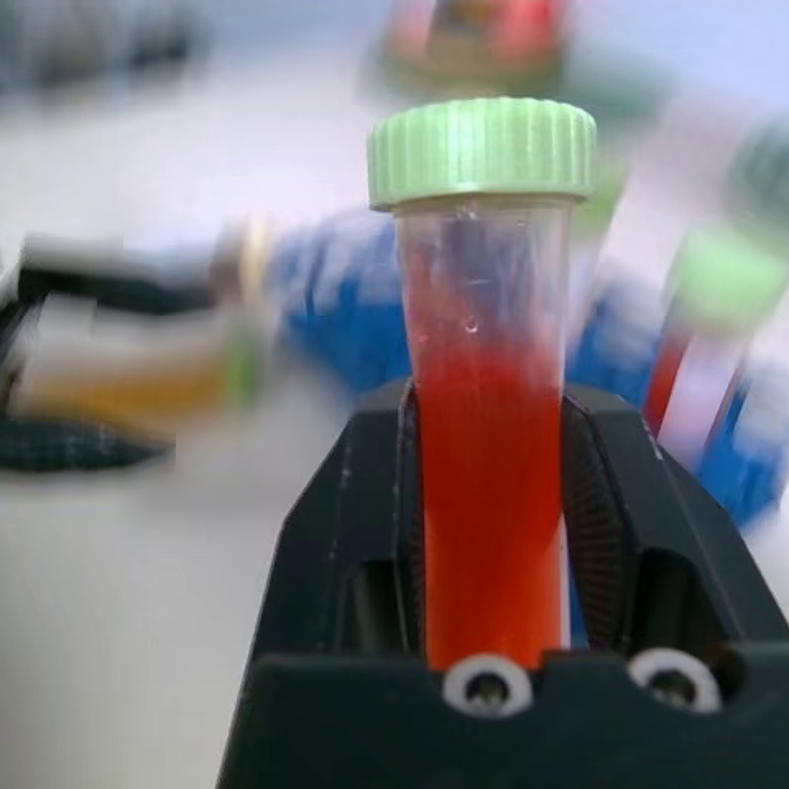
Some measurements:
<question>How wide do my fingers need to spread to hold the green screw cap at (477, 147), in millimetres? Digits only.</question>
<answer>11</answer>
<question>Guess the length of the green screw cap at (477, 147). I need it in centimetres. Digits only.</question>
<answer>3.1</answer>
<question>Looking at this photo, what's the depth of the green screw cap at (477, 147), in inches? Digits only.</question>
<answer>3.2</answer>
